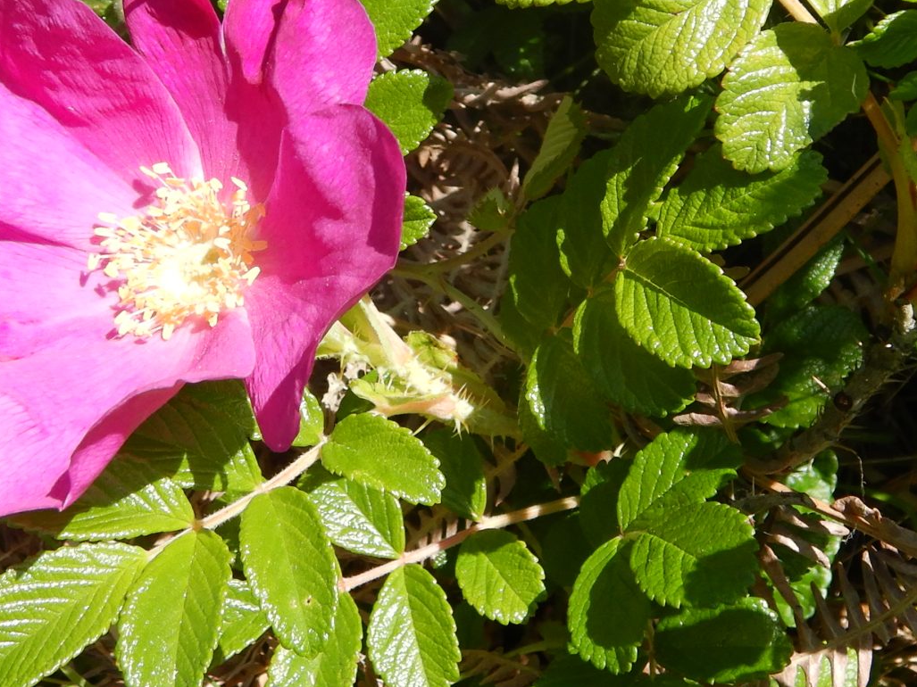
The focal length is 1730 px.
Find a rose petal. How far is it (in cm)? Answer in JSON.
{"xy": [318, 250], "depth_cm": 24.9}
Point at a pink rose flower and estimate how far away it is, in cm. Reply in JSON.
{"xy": [135, 215], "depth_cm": 28.2}
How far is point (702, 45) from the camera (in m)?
0.242
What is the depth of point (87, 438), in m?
0.241
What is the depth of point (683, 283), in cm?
24.4
